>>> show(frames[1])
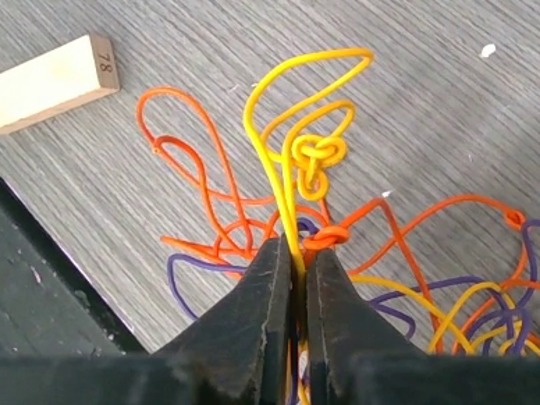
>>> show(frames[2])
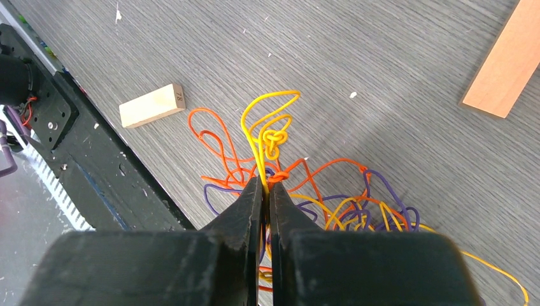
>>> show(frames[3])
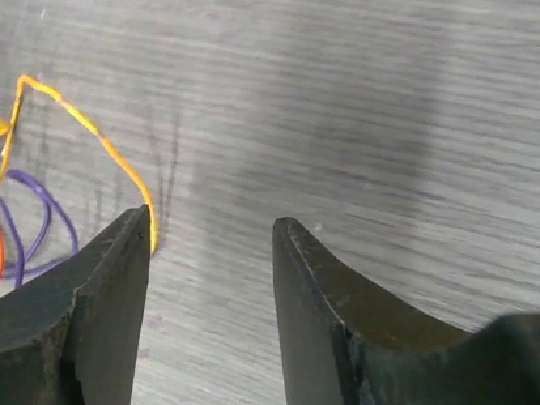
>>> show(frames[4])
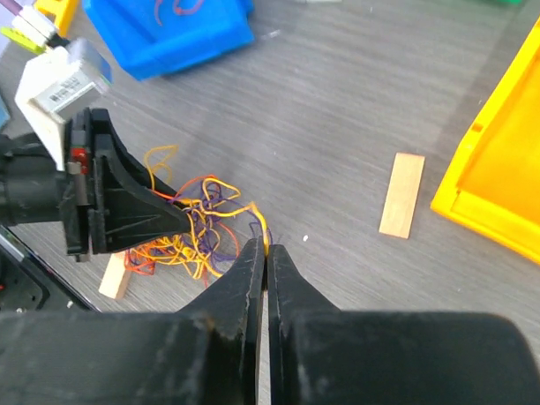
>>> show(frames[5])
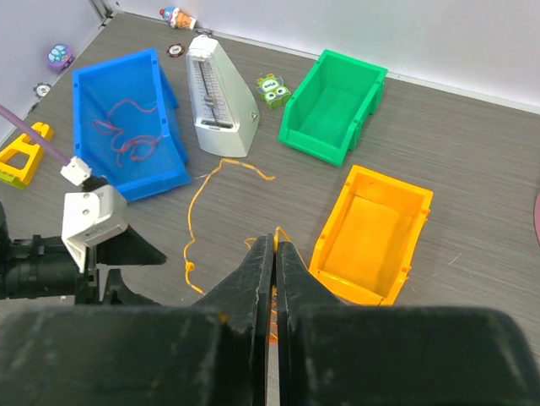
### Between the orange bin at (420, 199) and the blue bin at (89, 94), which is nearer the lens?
orange bin

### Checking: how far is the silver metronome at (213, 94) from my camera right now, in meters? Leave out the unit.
0.565

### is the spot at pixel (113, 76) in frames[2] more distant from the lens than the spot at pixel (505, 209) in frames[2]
Yes.

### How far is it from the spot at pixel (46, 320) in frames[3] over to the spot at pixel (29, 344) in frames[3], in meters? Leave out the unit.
0.017

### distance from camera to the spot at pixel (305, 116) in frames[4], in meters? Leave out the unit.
0.402

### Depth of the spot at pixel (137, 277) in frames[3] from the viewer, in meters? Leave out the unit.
0.126

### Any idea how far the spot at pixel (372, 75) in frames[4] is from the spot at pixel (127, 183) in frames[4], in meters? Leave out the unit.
0.260

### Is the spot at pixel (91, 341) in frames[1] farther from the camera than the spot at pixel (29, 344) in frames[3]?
Yes.

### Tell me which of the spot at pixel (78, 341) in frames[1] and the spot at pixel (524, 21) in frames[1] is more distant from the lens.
spot at pixel (78, 341) in frames[1]

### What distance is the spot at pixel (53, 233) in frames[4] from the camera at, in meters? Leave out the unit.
0.483

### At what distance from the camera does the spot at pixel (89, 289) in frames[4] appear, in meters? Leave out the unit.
0.444

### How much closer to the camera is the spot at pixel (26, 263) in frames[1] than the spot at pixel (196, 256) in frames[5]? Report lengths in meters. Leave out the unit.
0.280

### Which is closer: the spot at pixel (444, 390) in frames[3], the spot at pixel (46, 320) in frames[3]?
spot at pixel (444, 390) in frames[3]

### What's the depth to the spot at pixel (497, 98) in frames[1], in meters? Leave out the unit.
0.202

